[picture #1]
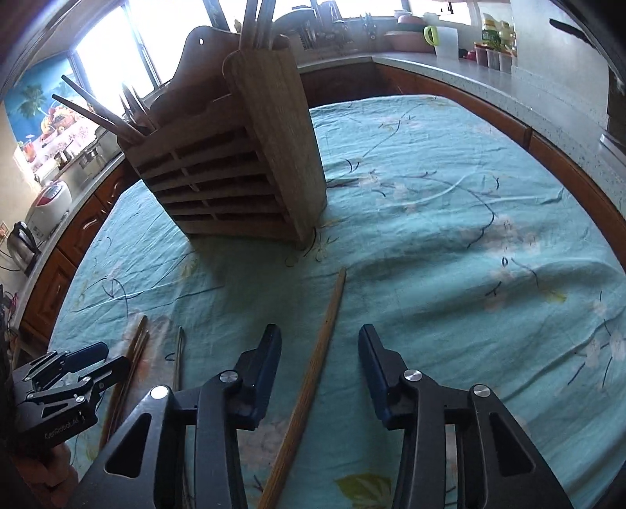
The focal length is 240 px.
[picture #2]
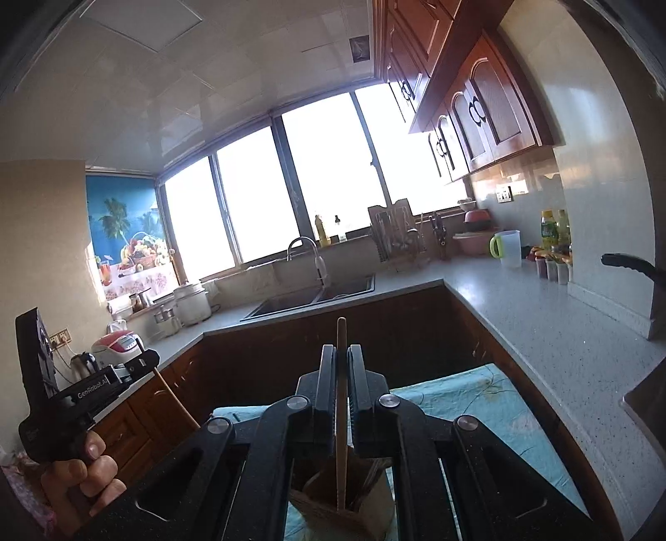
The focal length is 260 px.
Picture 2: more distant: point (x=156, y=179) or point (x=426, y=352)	Point (x=156, y=179).
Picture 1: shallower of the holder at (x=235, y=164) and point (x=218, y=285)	The holder at (x=235, y=164).
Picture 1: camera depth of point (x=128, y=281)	21.3cm.
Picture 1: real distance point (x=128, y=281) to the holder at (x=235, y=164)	20.4cm.
